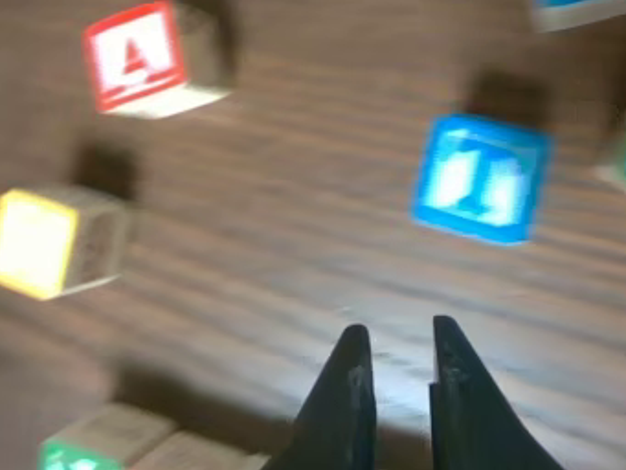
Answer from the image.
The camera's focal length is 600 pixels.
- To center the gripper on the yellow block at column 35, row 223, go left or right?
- Left.
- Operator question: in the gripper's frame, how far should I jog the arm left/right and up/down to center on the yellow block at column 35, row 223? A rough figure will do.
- Left: 115 millimetres / down: 31 millimetres.
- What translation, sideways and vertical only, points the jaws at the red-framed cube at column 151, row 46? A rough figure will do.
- Left: 73 millimetres / up: 25 millimetres.
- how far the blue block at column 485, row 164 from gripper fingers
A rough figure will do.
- 78 millimetres.
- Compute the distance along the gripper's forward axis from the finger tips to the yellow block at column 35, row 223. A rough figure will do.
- 96 millimetres.
